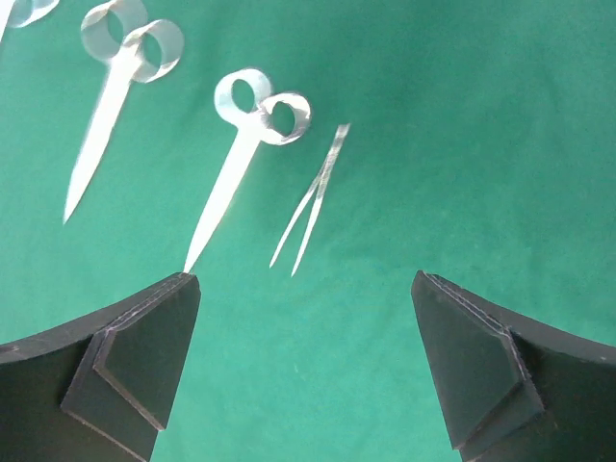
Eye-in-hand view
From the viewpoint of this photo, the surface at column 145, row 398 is 10cm away.
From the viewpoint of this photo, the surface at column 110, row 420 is 9cm away.
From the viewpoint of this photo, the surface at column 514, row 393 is 8cm away.
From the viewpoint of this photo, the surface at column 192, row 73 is 22cm away.
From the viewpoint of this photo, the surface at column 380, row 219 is 24cm away.
